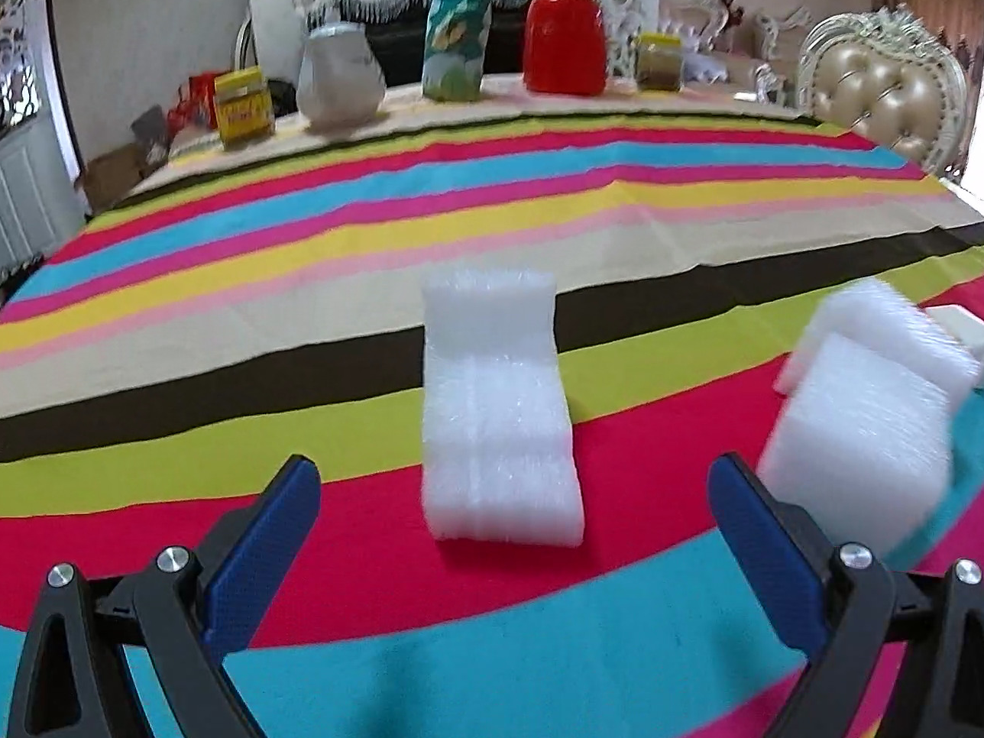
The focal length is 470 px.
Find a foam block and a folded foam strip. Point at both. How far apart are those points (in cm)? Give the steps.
Foam block: at (861, 437), depth ≈ 12.2 cm
Folded foam strip: at (502, 406), depth ≈ 16.1 cm
Difference in the image plane ≈ 11.9 cm
Depth difference = 16.1 − 12.2 = 3.9 cm
Straight-line distance = √(difference in the image plane² + depth difference²) = √(11.9² + 3.9²) = 12.5 cm
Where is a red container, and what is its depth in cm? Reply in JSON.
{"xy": [564, 28], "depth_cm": 62.0}
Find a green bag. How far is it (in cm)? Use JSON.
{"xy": [458, 32], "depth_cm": 59.0}
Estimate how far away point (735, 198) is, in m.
0.39
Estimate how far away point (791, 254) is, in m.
0.31
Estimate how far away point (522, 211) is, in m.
0.35
